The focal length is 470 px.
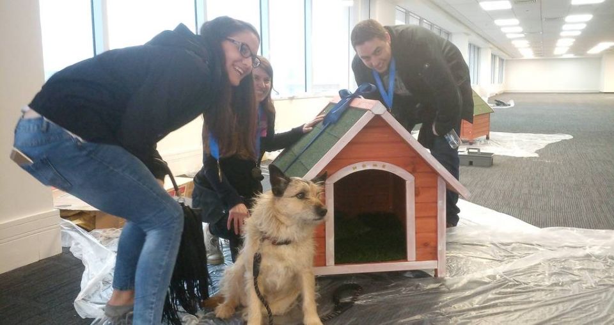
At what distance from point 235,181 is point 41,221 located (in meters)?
1.32

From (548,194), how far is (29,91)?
13.8 ft

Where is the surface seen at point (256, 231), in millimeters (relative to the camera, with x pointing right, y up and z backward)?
(-206, -278, -1897)

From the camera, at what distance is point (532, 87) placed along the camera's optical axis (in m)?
33.8

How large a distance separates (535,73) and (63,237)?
36.0 metres

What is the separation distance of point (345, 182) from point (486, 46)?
2170cm

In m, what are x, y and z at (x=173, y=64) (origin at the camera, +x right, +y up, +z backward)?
(-0.41, 0.30, -1.44)

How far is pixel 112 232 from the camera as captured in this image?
10.4 feet

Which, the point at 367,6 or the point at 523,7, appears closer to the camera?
the point at 367,6

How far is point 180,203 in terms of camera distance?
1960 mm

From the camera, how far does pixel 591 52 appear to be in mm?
27594

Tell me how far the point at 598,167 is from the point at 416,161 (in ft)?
14.3

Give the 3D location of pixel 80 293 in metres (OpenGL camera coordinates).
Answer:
(-1.07, -0.62, -2.21)

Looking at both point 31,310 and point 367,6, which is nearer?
point 31,310

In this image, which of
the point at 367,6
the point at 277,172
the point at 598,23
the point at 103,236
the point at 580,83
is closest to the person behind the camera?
the point at 277,172

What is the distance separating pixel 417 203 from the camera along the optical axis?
91.2 inches

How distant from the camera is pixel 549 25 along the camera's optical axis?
1455cm

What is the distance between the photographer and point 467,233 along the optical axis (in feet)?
10.0

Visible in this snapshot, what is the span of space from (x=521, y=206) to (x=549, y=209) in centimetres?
21

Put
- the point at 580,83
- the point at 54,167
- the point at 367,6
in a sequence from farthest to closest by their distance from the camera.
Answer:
the point at 580,83
the point at 367,6
the point at 54,167

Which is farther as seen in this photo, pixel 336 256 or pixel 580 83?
pixel 580 83

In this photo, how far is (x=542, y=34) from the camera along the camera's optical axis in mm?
17016

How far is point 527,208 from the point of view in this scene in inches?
151
